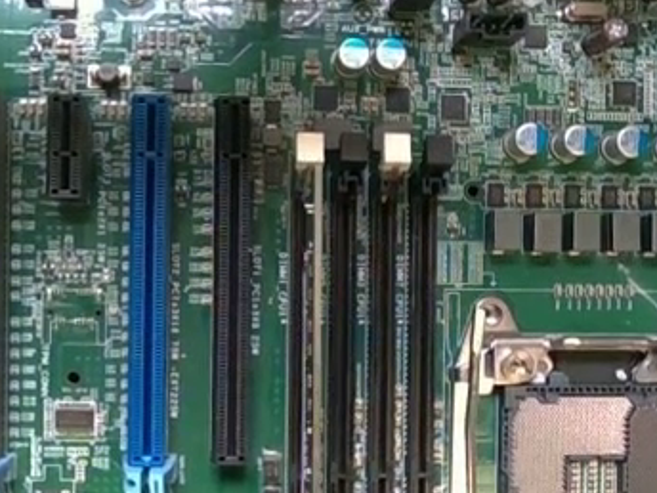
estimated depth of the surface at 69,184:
7.1 in
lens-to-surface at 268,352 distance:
7.6 in
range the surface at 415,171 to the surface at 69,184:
3.4 in
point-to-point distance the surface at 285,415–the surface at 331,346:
0.8 in
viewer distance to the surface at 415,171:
7.8 in
